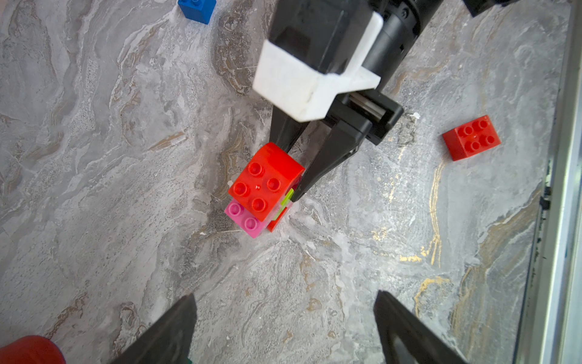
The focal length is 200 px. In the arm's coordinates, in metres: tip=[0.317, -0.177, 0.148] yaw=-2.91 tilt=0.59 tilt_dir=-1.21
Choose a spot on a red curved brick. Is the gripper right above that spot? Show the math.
Red curved brick: pixel (265, 181)
Spot straight below the gripper: (296, 249)
Gap right in the picture ≈ -0.020 m
Gap up in the picture ≈ 0.060 m
Picture right, in the arm's axes = (cos(yaw), sin(yaw)) = (cos(-2.91), sin(-2.91)) = (-0.973, -0.230)
Picture up, in the arm's axes = (-sin(yaw), cos(yaw)) = (0.230, -0.973)
Move = gap right · picture right + gap up · picture up = -0.020 · (-0.973, -0.230) + 0.060 · (0.230, -0.973) = (0.033, -0.054) m
Goal = tip + move = (0.317, -0.177) + (0.033, -0.054) = (0.350, -0.231) m
Distance to move = √(0.033² + (-0.054)²) = 0.063 m
Lined up (within 0.02 m)? 0.063 ≥ 0.02, so no
